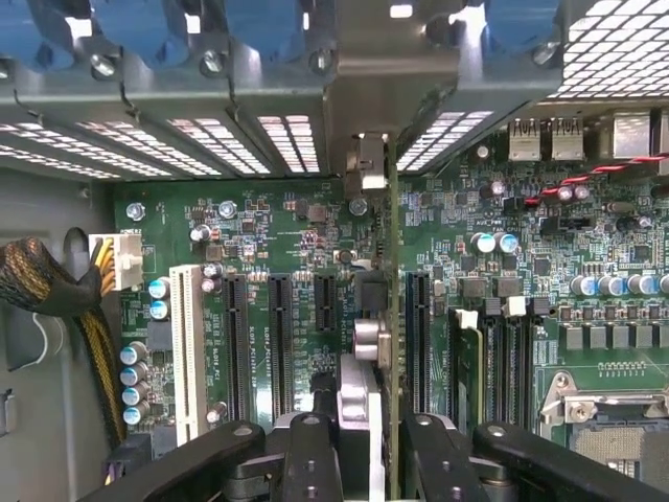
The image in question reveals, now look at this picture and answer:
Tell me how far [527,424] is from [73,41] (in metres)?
0.213

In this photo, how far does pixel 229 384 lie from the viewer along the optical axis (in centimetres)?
18.6

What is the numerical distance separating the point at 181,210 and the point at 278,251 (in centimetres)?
4.8

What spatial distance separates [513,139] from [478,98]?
0.099 meters

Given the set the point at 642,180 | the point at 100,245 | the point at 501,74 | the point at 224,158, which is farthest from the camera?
the point at 642,180

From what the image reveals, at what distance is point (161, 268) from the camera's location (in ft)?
0.617

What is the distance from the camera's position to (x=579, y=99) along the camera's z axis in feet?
0.485

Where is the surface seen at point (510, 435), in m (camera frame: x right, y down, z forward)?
(0.044, 0.045, 0.101)

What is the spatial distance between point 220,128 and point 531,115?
12.4 cm

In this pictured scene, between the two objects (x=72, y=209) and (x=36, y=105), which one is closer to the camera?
(x=36, y=105)

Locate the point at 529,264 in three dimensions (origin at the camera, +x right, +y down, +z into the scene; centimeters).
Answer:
(9.0, 0.4, 18.7)

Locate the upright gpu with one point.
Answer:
(389, 314)

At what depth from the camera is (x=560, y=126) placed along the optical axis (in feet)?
0.549

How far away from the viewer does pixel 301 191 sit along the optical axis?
18.7 centimetres

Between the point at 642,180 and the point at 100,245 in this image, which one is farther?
the point at 642,180

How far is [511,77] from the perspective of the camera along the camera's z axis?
0.250 feet

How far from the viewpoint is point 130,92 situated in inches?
3.01

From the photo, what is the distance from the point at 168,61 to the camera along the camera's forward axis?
2.87 inches
